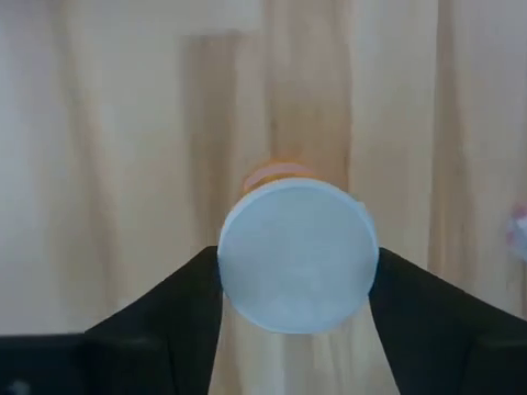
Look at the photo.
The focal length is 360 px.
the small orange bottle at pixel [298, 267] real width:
44 millimeters
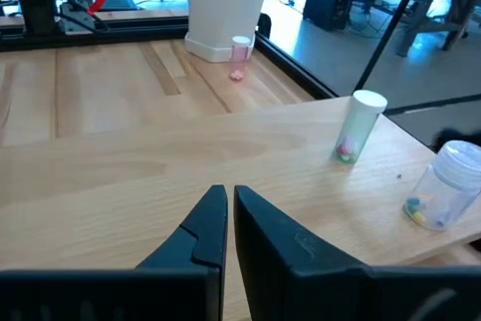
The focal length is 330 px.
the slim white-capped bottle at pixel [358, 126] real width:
24 millimeters
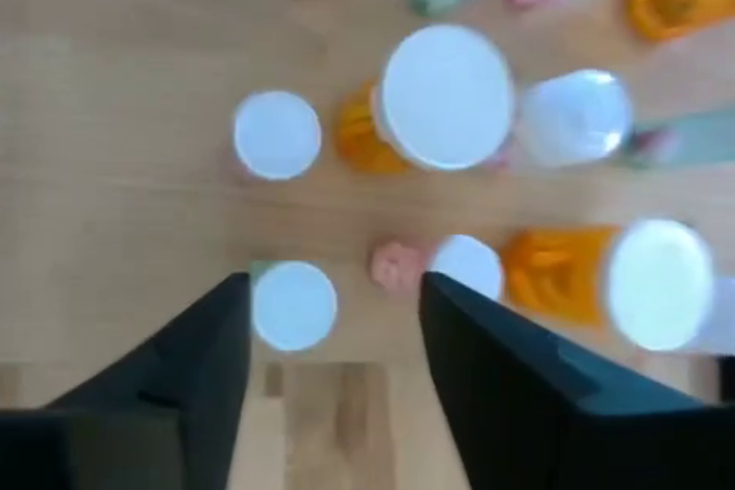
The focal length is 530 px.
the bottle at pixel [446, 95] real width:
40 millimeters
